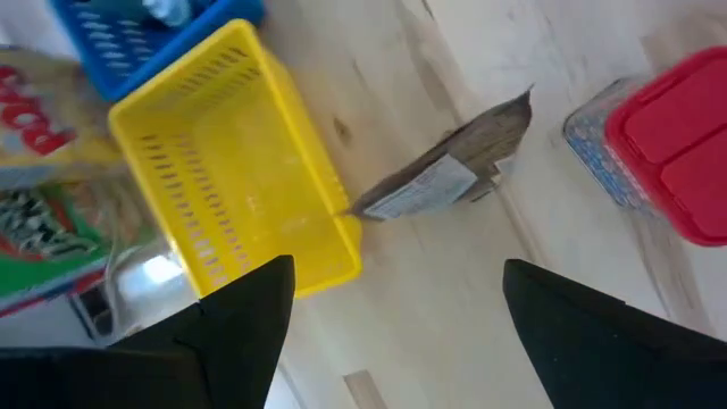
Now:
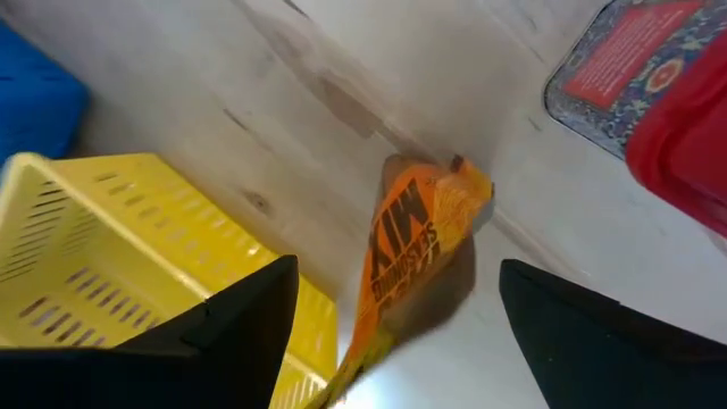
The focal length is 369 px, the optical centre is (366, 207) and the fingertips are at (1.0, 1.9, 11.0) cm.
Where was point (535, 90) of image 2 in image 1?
[560, 118]
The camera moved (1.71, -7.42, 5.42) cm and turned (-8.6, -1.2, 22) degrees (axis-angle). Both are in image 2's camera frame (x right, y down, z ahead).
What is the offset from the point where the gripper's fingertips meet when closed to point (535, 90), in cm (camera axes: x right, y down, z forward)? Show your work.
Same point in image 1: (560, 118)
Lens distortion: small
Corrected for the turn = (560, 118) rotated by (8.6, 1.2, -22) degrees = (521, -18)
Shift in y = -18 − 90 = -108 px
Pixels from centre = -18 − 207 = -225 px
Depth = (focal length × move down − pixels from centre × move ahead) ÷ shift = (369 × (-7.42) − (-225) × 5.42) ÷ (-108) = (-2737.98 − (-1219.5)) ÷ (-108) = -1518.48 ÷ (-108) = 14.1 cm
Right of the camera = (x − centre x) × depth ÷ focal length = (535 − 366) × 14.1 ÷ 369 = 6.5 cm
Down from the camera = (y − centre y) × depth ÷ focal length = (90 − 207) × 14.1 ÷ 369 = -4.5 cm
From the fingertips = (right, down, depth) − fingertips = (6.5, -4.5, 14.1) − (1.0, 1.9, 11.0) = (5.5, -6.4, 3.1) cm
Between the fingers? no
